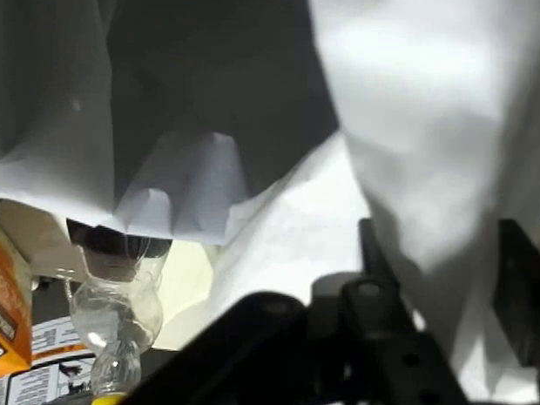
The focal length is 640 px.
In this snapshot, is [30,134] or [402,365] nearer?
[402,365]

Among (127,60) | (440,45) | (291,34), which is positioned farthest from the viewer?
(291,34)

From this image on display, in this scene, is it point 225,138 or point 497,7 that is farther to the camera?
point 225,138

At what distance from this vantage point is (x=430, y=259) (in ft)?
0.48

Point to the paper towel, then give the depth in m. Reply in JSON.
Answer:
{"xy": [435, 40], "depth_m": 0.144}

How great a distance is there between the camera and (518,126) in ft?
0.47

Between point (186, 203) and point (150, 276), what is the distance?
396mm

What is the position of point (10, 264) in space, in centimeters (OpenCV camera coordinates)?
(-26.8, 6.4, 69.5)

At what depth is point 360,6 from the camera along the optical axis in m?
0.15

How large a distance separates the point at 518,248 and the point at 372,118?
4.6 centimetres

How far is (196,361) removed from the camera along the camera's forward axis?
4.17 inches

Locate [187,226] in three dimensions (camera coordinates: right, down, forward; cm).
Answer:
(-3.0, 0.9, 24.1)

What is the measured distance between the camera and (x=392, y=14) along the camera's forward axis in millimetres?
147

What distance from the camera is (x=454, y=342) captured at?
0.15 meters

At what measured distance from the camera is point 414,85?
0.15 m

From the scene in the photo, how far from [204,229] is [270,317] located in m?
0.13

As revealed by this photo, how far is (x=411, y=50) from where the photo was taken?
0.15 meters

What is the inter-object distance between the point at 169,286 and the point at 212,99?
0.51 m
